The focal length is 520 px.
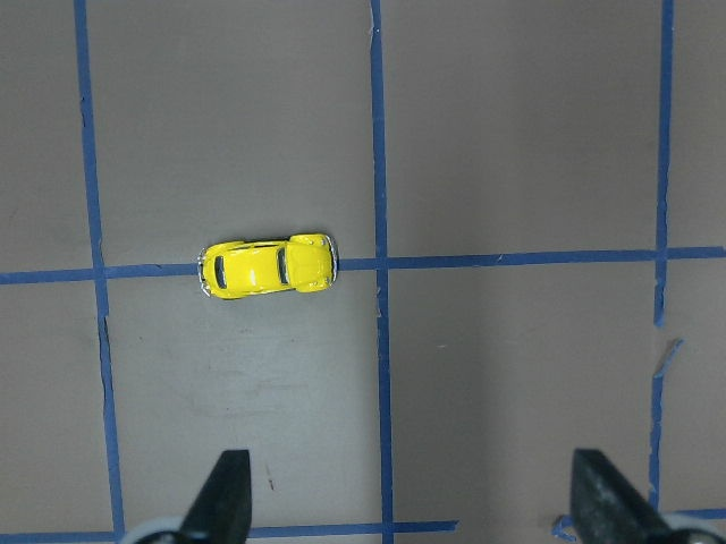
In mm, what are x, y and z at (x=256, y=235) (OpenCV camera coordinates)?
(-96, -31, 453)

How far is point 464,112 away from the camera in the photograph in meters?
0.442

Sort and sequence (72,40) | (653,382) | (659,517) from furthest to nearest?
(653,382)
(72,40)
(659,517)

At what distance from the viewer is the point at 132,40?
43.4 centimetres

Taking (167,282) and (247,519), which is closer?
(247,519)

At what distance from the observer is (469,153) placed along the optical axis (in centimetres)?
44.5

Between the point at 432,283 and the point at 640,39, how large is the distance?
26.8cm

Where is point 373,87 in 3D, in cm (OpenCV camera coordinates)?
(0.5, -15.4, 44.0)

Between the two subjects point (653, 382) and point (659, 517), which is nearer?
point (659, 517)

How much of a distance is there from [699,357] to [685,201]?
0.457ft

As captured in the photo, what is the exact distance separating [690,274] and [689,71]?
17.2 centimetres

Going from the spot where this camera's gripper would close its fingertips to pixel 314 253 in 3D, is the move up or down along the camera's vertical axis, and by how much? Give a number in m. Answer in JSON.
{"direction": "up", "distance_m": 0.073}

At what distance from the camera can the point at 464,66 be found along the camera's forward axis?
438 millimetres

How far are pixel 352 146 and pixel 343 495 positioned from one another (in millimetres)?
310

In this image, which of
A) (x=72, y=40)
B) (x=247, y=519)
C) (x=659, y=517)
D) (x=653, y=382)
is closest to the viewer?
(x=659, y=517)

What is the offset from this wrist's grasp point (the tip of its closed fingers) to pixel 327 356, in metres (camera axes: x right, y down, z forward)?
(-0.048, 0.017, 0.302)

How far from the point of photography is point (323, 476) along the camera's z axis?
0.472 metres

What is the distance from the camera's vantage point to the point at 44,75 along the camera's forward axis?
0.436m

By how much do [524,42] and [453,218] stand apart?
15.7 cm

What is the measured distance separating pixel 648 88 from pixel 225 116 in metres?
0.357

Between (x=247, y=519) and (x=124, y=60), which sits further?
(x=124, y=60)

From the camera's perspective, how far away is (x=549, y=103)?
442 millimetres

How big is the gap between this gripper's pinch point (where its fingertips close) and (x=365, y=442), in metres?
0.323

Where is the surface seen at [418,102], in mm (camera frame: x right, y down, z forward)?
(42, -142, 441)

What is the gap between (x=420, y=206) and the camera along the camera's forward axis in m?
0.450

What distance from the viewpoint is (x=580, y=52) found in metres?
0.438

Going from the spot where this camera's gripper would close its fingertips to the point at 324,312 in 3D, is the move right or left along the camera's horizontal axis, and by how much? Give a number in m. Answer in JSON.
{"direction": "left", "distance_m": 0.049}
